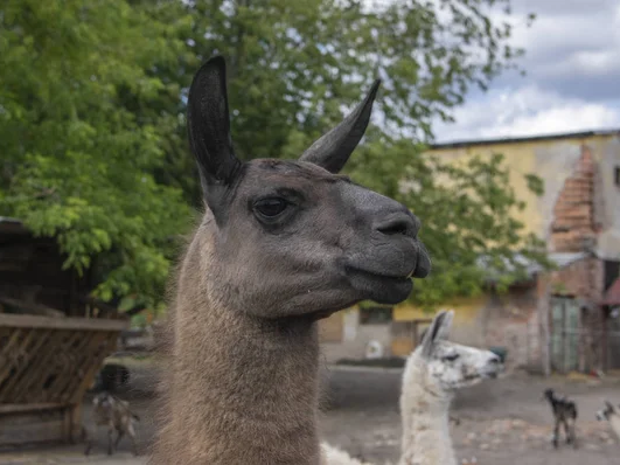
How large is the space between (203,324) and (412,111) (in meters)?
14.6

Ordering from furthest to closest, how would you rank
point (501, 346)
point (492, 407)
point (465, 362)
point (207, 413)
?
point (501, 346)
point (492, 407)
point (465, 362)
point (207, 413)

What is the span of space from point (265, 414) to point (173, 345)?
54 cm

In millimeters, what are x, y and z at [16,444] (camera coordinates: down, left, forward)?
(2519, 3484, 10806)

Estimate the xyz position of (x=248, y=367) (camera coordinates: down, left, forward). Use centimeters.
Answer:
(42, 19, 282)

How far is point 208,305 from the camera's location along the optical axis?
297cm

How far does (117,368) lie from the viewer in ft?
12.0

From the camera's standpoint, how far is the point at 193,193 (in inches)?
651

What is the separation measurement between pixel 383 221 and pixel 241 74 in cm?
1508

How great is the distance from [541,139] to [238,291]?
2808cm

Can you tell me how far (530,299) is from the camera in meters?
26.7

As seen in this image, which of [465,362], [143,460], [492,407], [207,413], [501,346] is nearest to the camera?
[207,413]

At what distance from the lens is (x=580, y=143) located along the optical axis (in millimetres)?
29251

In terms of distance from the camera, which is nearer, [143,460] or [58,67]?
[143,460]

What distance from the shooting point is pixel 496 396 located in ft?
71.1

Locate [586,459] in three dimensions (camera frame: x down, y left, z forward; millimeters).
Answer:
(3191, -3888, 12789)

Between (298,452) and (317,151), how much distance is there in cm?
111

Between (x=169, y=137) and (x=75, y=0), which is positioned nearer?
(x=75, y=0)

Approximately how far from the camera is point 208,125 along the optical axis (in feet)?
9.30

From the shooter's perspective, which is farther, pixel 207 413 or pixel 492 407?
pixel 492 407

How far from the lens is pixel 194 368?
2.94 metres

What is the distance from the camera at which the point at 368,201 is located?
9.22 feet

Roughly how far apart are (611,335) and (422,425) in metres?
25.2
